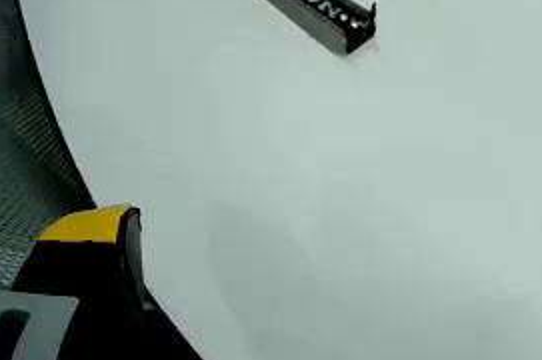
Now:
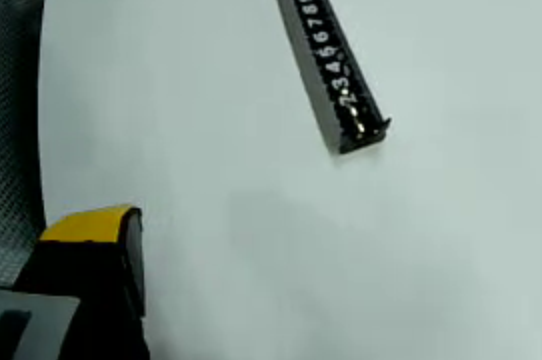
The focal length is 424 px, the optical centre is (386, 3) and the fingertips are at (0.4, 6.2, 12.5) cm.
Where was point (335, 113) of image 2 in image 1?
[331, 23]
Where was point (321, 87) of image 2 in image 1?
[309, 17]
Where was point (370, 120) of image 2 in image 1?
[358, 18]
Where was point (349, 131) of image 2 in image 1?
[348, 31]
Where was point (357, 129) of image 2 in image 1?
[352, 27]
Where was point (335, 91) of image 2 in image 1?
[323, 11]
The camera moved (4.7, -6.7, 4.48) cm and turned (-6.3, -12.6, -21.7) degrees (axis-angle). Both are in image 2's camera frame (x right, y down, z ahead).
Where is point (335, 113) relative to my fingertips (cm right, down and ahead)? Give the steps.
Match in image 1: (331, 23)
Lens distortion: small
Without the rotation = (331, 23) rotated by (6.3, 12.6, 21.7) degrees = (428, -27)
Disparity in y = -27 - 113 = -140 px
Pixels from centre = -27 - 3 = -30 px
Depth = (focal length * move down - pixels from centre * move ahead) / disparity = (424 * (-6.7) - (-30) * 4.48) / (-140) = (-2840.8 - (-134.4)) / (-140) = -2706.4 / (-140) = 19.3 cm
Right of the camera = (x - centre x) * depth / focal length = (335 - 386) * 19.3 / 424 = -2.3 cm
Down from the camera = (y - centre y) * depth / focal length = (113 - 3) * 19.3 / 424 = 5.0 cm
Offset = (right, down, depth) - fingertips = (-2.3, 5.0, 19.3) - (0.4, 6.2, 12.5) = (-2.7, -1.2, 6.8) cm
Would closing now pinch that exact spot? no
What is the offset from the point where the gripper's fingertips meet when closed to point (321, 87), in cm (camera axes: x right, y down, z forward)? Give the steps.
Match in image 1: (309, 17)
Lens distortion: small
Without the rotation = (309, 17) rotated by (6.3, 12.6, 21.7) degrees = (410, -40)
Disparity in y = -40 - 87 = -127 px
Pixels from centre = -40 - 3 = -43 px
Depth = (focal length * move down - pixels from centre * move ahead) / disparity = (424 * (-6.7) - (-43) * 4.48) / (-127) = (-2840.8 - (-192.64)) / (-127) = -2648.16 / (-127) = 20.9 cm
Right of the camera = (x - centre x) * depth / focal length = (321 - 386) * 20.9 / 424 = -3.2 cm
Down from the camera = (y - centre y) * depth / focal length = (87 - 3) * 20.9 / 424 = 4.1 cm
Offset = (right, down, depth) - fingertips = (-3.2, 4.1, 20.9) - (0.4, 6.2, 12.5) = (-3.6, -2.1, 8.4) cm
Would closing now pinch that exact spot? no
